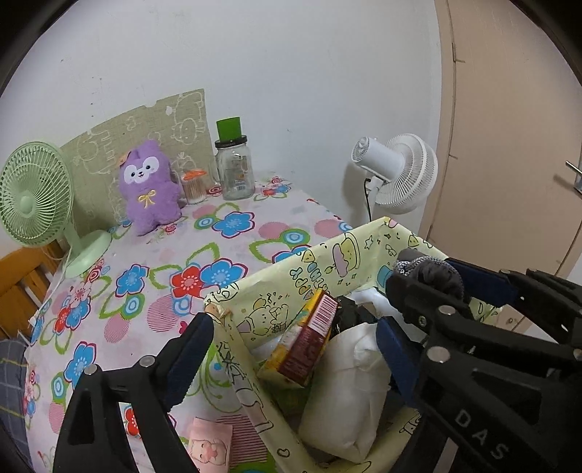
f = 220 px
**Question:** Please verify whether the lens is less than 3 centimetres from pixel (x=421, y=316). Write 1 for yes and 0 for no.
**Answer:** 0

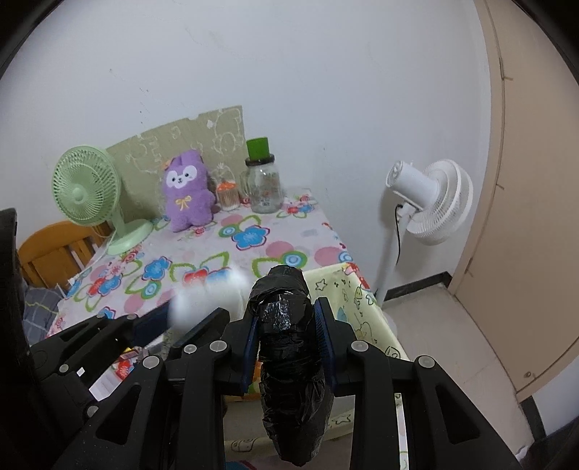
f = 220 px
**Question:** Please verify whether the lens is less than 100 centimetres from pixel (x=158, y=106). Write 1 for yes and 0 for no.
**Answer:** 1

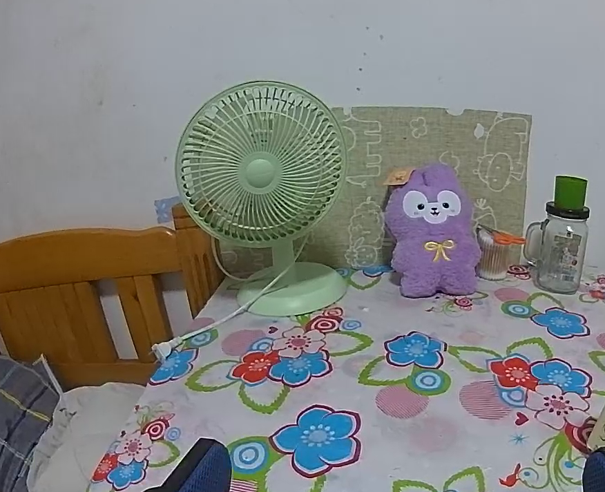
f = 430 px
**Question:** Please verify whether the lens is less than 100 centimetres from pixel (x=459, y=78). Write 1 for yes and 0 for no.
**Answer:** 1

